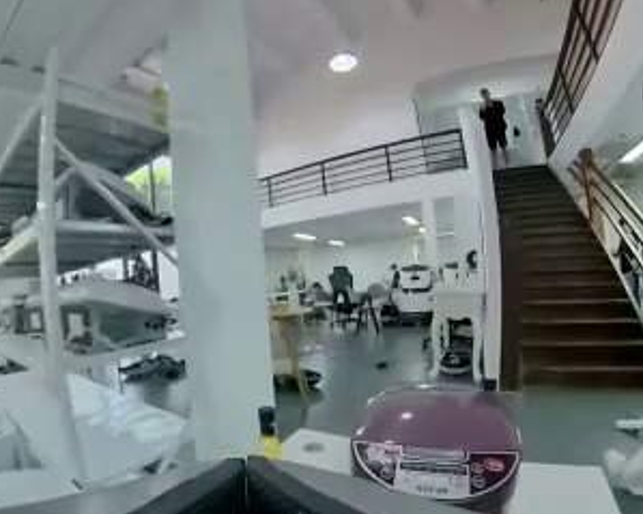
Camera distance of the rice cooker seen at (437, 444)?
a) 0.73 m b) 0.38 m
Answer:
b) 0.38 m
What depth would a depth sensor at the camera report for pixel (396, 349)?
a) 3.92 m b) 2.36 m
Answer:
a) 3.92 m
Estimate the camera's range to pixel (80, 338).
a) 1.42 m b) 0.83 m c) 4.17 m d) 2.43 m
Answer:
b) 0.83 m
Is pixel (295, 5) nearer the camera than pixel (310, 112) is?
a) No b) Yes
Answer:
b) Yes
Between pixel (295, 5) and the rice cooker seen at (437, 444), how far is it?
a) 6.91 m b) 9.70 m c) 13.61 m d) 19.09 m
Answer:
a) 6.91 m
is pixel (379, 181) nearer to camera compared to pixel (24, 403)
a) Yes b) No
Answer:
b) No
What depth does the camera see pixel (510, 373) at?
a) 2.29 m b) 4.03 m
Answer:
a) 2.29 m
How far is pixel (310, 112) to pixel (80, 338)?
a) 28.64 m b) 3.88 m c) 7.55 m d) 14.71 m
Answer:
c) 7.55 m
